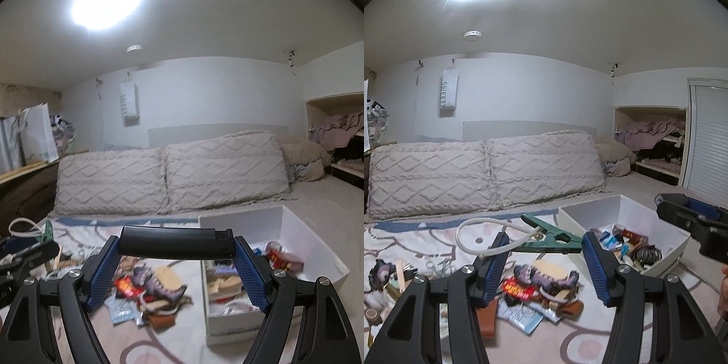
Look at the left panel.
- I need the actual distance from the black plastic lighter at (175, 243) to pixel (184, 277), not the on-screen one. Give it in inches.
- 13.5 inches
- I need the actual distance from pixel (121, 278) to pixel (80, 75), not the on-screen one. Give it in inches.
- 58.6 inches
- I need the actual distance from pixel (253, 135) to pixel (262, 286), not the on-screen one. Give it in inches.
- 38.4 inches
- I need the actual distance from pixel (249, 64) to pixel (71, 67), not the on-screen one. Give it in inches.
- 55.0 inches
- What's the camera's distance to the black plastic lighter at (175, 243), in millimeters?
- 105 millimeters
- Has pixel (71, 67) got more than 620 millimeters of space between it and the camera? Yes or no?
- yes
